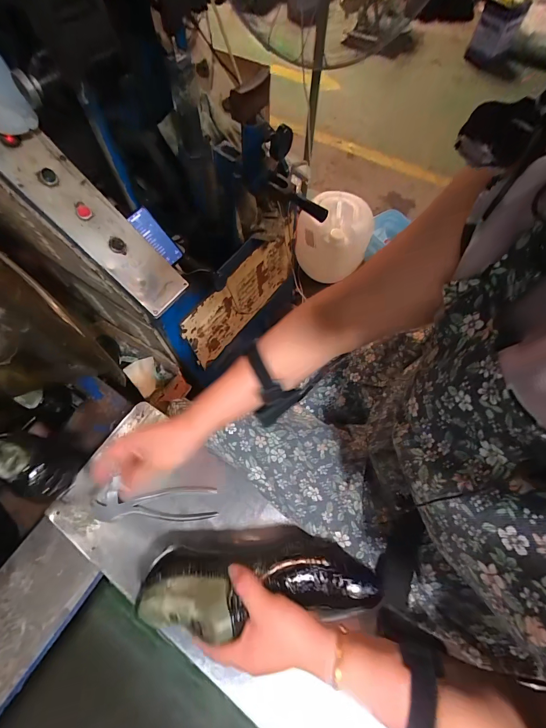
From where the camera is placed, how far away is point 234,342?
4.106 feet

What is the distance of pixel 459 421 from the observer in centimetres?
24.8

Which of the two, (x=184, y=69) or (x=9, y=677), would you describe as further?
(x=184, y=69)

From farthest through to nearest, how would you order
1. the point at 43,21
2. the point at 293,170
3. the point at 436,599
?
the point at 293,170, the point at 43,21, the point at 436,599

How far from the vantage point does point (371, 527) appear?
1.339ft

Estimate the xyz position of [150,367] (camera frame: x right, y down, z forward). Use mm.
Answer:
(-420, 12, 1084)

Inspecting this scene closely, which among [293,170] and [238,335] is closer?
[293,170]

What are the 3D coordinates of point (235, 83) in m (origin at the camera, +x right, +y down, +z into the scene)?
(-0.098, -0.737, 0.829)

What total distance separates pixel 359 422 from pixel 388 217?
4.775 feet

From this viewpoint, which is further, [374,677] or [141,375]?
[141,375]

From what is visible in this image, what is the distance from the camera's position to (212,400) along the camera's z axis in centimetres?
39.3

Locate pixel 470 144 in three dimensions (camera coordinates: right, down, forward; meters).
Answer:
(0.122, -0.135, 0.195)

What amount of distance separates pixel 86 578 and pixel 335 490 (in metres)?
0.385

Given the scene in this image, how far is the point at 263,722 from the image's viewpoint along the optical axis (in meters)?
0.382

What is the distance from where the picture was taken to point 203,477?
50.1cm

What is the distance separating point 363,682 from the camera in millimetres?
293

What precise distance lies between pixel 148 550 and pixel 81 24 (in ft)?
2.737

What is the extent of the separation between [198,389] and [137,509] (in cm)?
73.9

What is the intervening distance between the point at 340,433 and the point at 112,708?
477 mm

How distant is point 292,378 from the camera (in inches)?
15.99

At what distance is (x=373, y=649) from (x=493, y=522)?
0.689 feet

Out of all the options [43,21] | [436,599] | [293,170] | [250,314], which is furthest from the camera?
[250,314]

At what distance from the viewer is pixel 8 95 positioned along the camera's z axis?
576 mm
